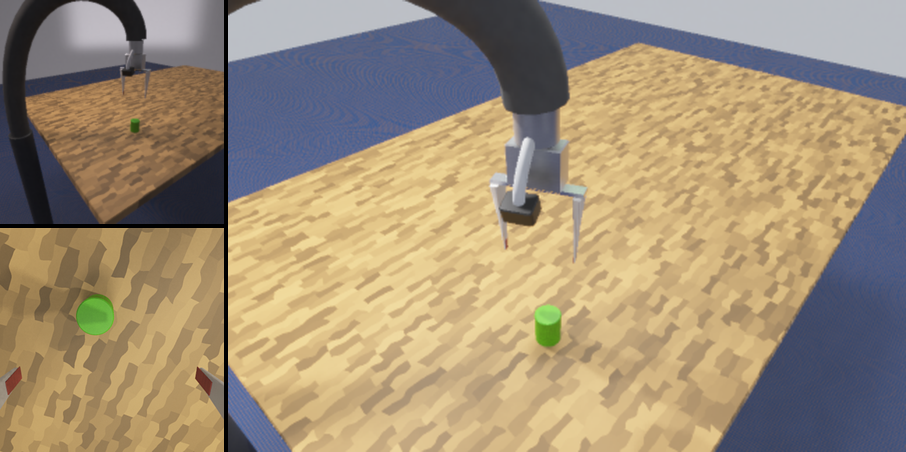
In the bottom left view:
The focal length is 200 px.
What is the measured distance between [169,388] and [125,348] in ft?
0.282

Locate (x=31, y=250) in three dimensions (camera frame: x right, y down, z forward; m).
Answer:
(-0.093, -0.103, 0.225)

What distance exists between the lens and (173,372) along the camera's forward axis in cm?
27.0

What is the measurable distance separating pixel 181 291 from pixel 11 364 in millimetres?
242

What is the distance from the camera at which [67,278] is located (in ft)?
0.767

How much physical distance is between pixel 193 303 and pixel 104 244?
0.128 metres

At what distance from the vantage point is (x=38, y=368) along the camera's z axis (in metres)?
0.268

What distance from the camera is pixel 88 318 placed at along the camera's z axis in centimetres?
19.7

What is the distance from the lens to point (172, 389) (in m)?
0.278

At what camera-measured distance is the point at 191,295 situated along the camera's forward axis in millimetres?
241

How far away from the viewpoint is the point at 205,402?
28.4 centimetres

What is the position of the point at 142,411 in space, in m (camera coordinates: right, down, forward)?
(0.045, 0.104, 0.288)

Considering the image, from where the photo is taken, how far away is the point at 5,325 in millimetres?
250

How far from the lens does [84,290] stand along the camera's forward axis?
0.238m

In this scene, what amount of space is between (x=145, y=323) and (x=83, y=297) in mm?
84

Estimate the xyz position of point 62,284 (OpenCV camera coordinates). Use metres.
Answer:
(-0.060, -0.067, 0.236)
